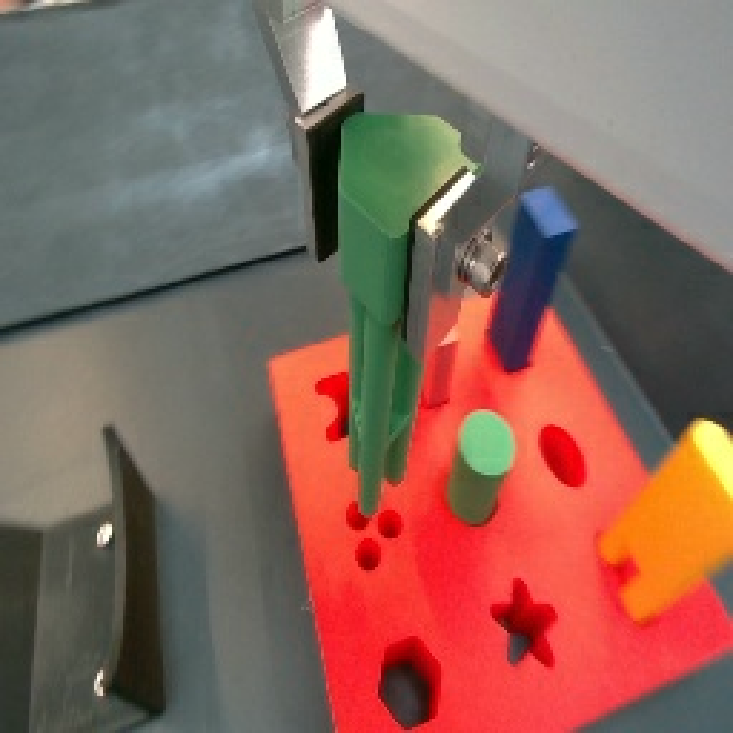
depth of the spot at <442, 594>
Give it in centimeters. 26.1 cm
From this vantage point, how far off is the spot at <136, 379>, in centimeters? 39.3 cm
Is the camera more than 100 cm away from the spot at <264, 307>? no
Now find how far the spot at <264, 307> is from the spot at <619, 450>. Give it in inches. 12.3 in
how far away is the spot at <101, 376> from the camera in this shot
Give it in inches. 15.5 in
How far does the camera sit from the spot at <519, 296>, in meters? 0.296 m
